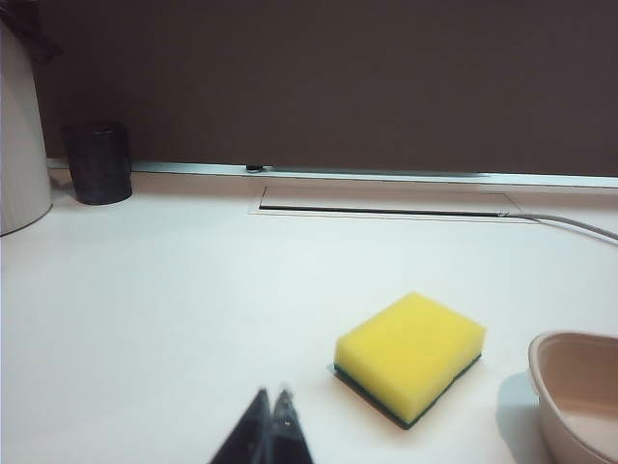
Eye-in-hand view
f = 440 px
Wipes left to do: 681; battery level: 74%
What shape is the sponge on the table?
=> It is a rectangular block.
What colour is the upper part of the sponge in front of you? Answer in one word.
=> Yellow
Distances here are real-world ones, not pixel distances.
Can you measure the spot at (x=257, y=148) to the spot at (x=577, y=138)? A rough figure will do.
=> 50 cm
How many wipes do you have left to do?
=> 681 wipes
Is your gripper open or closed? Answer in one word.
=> Closed
